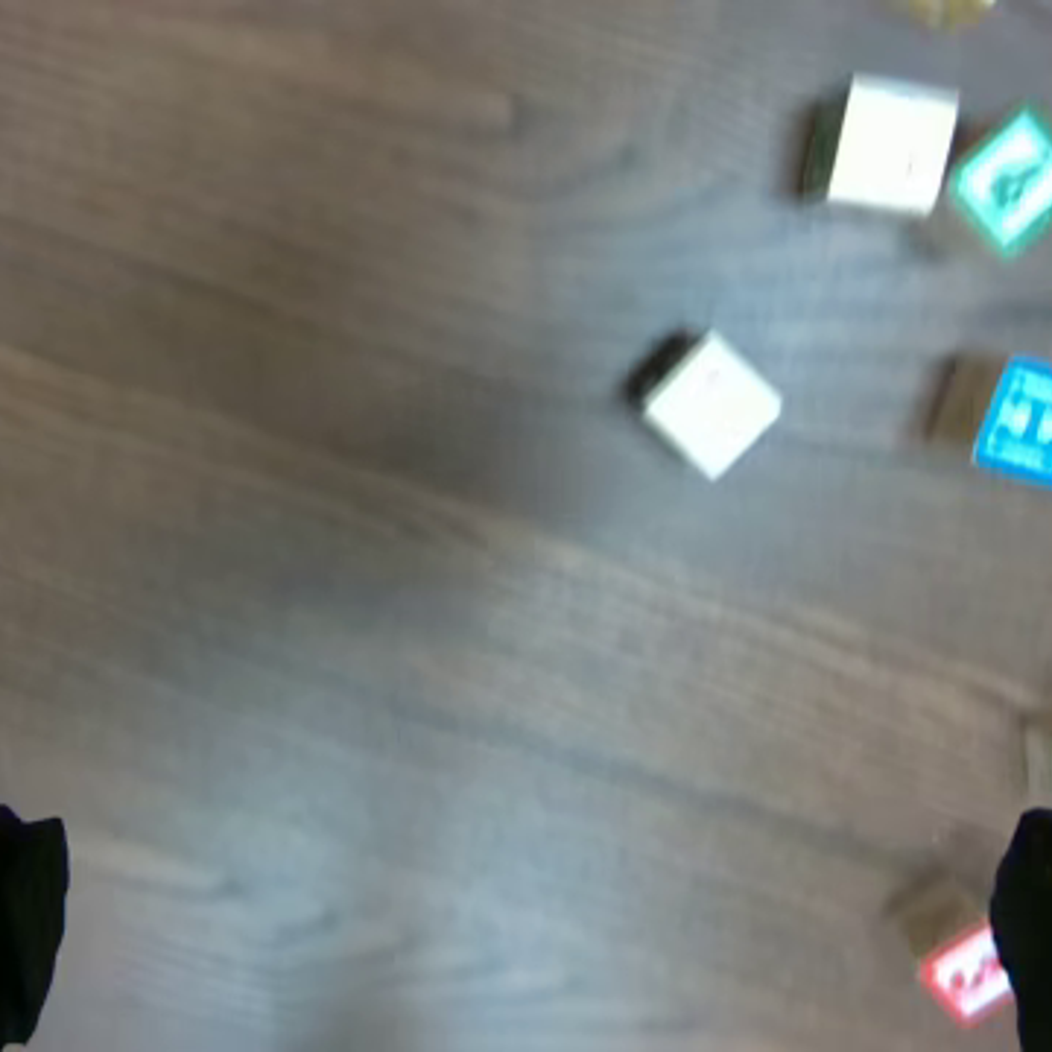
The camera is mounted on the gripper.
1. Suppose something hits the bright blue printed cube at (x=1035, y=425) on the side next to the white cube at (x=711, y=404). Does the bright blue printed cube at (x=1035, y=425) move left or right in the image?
Right
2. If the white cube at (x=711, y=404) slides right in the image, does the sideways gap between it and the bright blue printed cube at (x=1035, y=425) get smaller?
Yes
